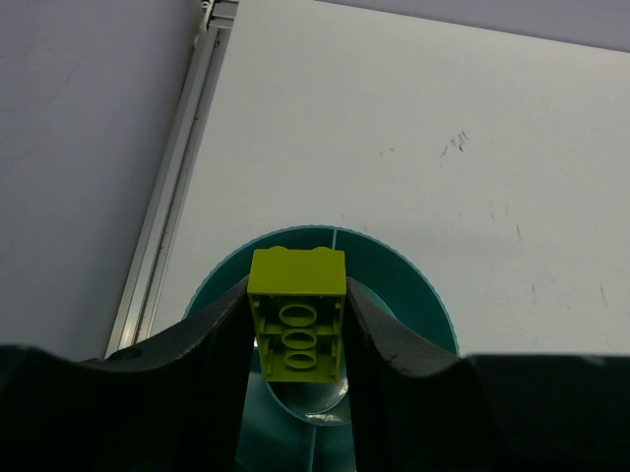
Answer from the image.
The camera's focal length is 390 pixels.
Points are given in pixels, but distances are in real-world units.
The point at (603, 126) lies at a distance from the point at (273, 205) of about 14 inches.
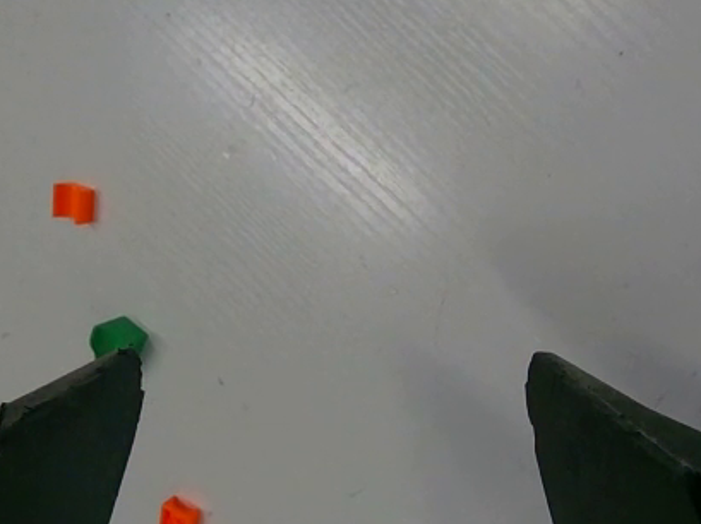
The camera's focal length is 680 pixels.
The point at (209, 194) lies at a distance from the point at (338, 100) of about 3 inches.
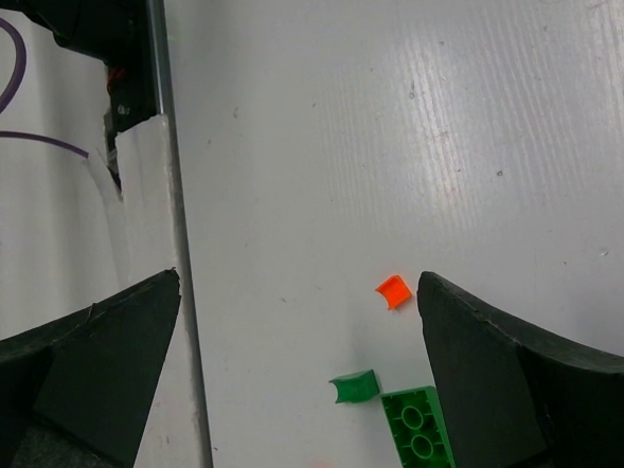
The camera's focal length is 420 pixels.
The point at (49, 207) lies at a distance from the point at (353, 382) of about 21 inches.
